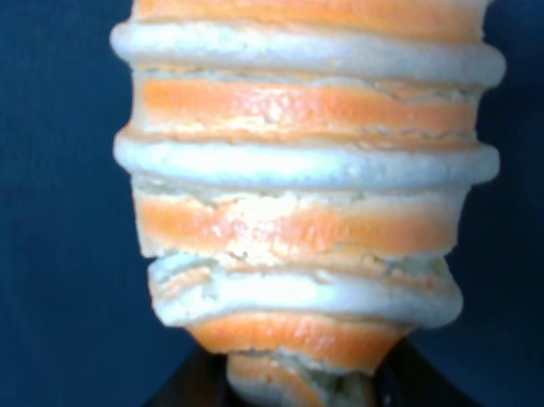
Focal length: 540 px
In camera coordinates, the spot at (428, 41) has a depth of 8 cm.
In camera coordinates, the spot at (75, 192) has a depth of 18 cm.
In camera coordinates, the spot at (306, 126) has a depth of 8 cm.
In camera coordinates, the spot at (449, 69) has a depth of 8 cm.
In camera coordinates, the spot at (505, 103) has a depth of 18 cm.
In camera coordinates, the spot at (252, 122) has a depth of 8 cm.
